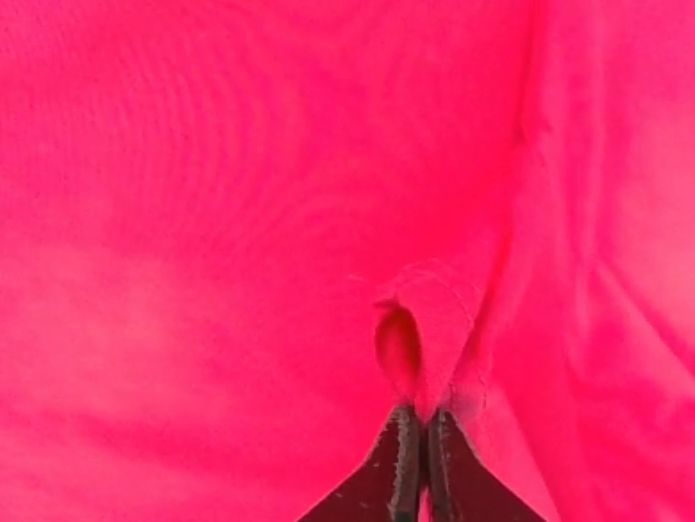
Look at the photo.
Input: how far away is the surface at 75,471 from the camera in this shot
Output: 19.4 centimeters or so.
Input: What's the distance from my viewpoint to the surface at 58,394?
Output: Roughly 19.0 centimeters from the viewpoint.
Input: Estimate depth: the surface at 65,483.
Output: It's roughly 19.4 centimeters from the lens.
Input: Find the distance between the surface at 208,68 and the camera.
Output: Approximately 18.4 centimeters.
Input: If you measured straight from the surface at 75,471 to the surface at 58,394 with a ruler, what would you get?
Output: The distance is about 2.3 centimeters.
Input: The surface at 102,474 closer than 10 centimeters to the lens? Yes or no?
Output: no
